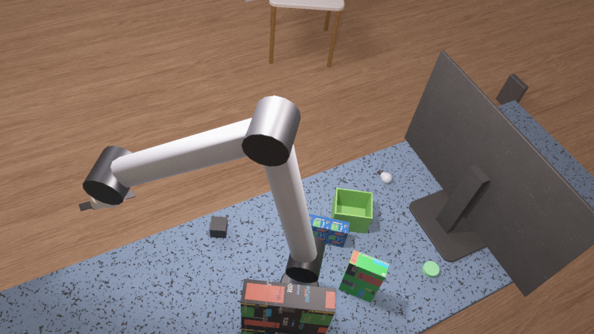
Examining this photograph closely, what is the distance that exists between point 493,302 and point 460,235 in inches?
39.31

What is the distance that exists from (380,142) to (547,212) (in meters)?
1.682

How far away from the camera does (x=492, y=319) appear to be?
2.147 meters

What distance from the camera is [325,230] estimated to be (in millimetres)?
1297

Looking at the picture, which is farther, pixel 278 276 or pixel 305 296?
pixel 278 276

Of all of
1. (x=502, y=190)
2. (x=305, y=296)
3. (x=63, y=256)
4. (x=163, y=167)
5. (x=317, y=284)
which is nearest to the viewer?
(x=163, y=167)

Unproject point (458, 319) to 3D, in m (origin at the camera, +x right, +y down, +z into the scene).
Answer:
(0.735, 0.696, 2.131)

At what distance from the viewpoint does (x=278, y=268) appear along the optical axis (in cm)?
130.1

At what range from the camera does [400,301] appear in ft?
4.186

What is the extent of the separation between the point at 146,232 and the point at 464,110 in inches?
64.07

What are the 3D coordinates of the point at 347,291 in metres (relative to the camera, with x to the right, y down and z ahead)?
(0.136, 0.339, 1.270)

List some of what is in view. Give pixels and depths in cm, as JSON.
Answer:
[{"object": "monitor", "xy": [492, 185], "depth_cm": 119.8}, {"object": "block", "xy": [219, 226], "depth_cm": 131.2}, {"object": "box", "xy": [286, 308], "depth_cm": 95.4}, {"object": "cap", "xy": [430, 269], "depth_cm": 132.4}]

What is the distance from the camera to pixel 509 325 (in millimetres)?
2137

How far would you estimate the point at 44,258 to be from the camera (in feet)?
6.998

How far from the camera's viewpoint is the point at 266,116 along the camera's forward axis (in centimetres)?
74.4

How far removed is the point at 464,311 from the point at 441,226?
0.946 meters

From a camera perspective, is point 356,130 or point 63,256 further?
point 356,130

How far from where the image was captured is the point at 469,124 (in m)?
1.209
